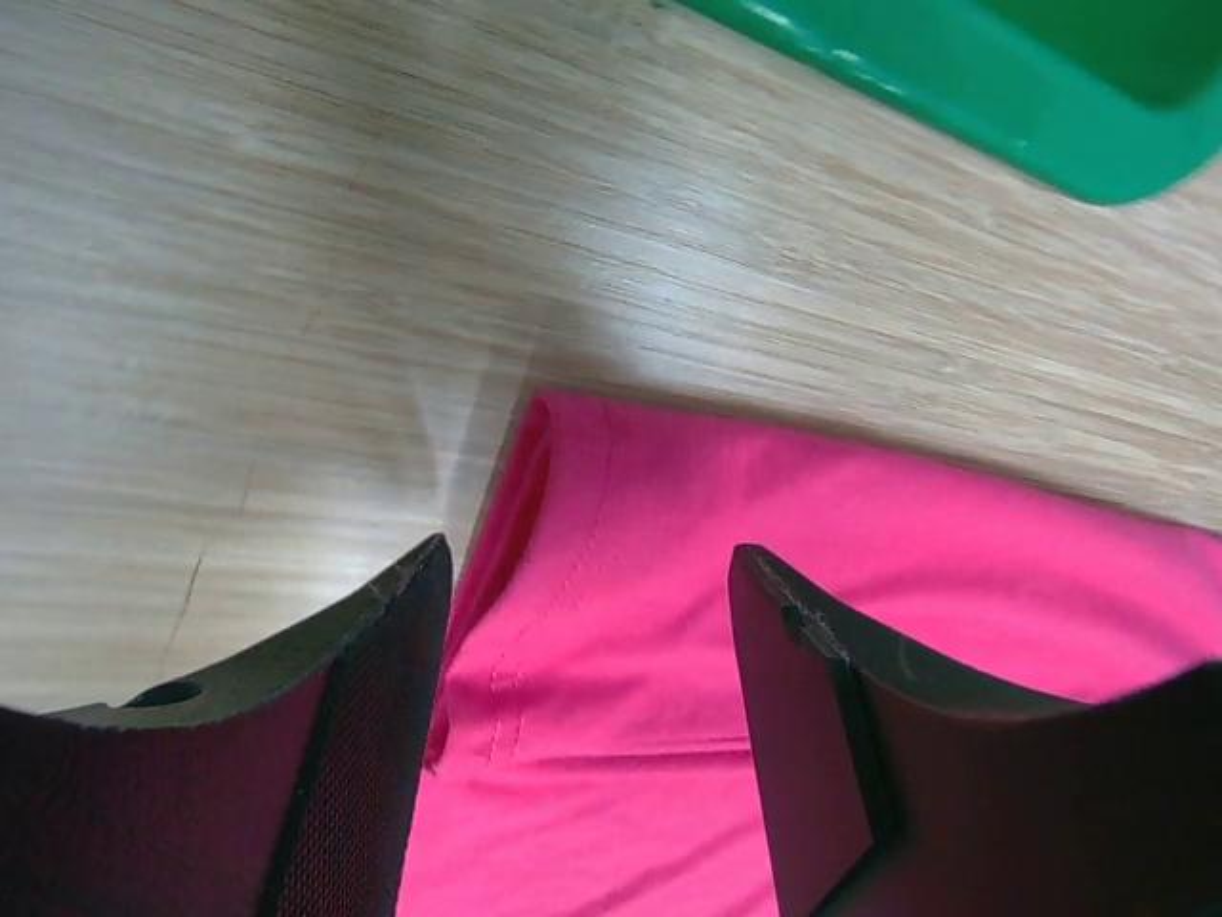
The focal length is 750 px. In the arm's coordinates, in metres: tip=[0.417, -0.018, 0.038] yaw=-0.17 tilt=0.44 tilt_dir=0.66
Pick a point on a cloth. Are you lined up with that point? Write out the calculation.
Cloth: at (587, 788)
Going straight down, the gripper lands at: (573, 510)
Error right in the picture: about 0.004 m
Error up in the picture: about -0.114 m
Picture right, in the arm's axes = (cos(yaw), sin(yaw)) = (cos(-0.17), sin(-0.17)) = (0.986, -0.169)
Picture up, in the arm's axes = (-sin(yaw), cos(yaw)) = (0.169, 0.986)
Move = error right * picture right + error up * picture up = 0.004 * (0.986, -0.169) + (-0.114) * (0.169, 0.986) = (-0.015, -0.113) m
New position = tip + move = (0.417, -0.018) + (-0.015, -0.113) = (0.402, -0.131) m
Distance to move = sqrt((-0.015)^2 + (-0.113)^2) = 0.114 m
Lined up (within 0.02 m)? 0.114 >= 0.02, so no
